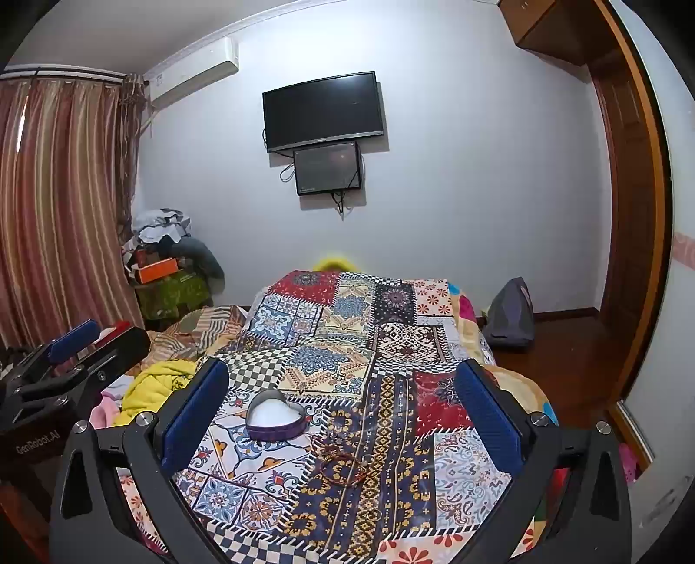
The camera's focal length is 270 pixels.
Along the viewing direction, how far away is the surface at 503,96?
Approximately 4 ft.
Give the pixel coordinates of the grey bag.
511,319
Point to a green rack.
Can't see any green rack.
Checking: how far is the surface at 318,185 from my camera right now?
Approximately 5 ft.
